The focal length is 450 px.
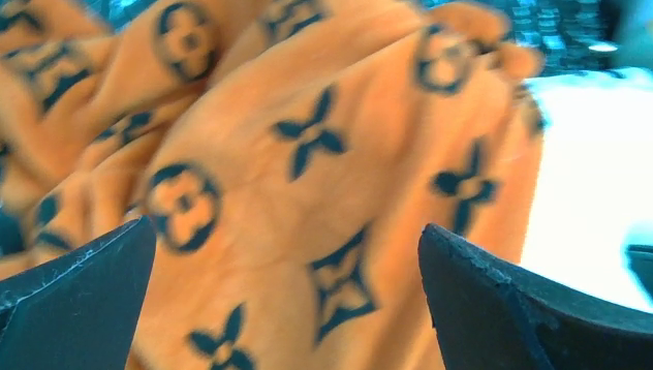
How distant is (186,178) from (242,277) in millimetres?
73

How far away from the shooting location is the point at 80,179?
28.1 cm

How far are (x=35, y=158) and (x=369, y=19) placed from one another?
0.238m

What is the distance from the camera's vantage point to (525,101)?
0.947ft

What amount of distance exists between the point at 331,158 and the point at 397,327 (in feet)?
0.345

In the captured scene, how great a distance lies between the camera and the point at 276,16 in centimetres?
29.2

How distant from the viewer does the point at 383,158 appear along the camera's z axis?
27.0 centimetres

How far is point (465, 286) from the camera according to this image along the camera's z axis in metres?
0.111

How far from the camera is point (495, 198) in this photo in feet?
0.870

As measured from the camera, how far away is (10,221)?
29.7 centimetres

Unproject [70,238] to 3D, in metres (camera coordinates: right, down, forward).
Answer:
(-0.160, 0.033, 0.266)

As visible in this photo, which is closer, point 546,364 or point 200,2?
point 546,364

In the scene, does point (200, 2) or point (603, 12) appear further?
point (603, 12)

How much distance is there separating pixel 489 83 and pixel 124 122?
0.812 feet

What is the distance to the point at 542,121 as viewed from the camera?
0.288m

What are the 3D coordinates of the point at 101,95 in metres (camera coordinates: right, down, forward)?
(-0.158, -0.063, 0.300)

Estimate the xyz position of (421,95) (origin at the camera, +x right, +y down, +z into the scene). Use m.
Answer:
(0.055, -0.053, 0.268)

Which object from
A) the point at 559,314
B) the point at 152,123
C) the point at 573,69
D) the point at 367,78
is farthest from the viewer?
the point at 573,69

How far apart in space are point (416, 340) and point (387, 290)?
3.0 centimetres

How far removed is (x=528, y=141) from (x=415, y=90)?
7.6cm

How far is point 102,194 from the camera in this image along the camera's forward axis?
11.08 inches

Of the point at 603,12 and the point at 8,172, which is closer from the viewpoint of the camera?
the point at 8,172

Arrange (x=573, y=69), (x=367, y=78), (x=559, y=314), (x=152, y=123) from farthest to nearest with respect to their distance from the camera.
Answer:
(x=573, y=69), (x=152, y=123), (x=367, y=78), (x=559, y=314)
